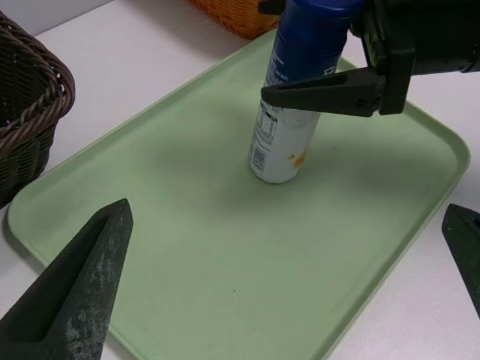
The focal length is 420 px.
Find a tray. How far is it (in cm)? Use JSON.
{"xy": [262, 258], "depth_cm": 35.1}
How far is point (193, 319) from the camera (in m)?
0.318
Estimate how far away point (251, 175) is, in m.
0.392
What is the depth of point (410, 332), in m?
0.340
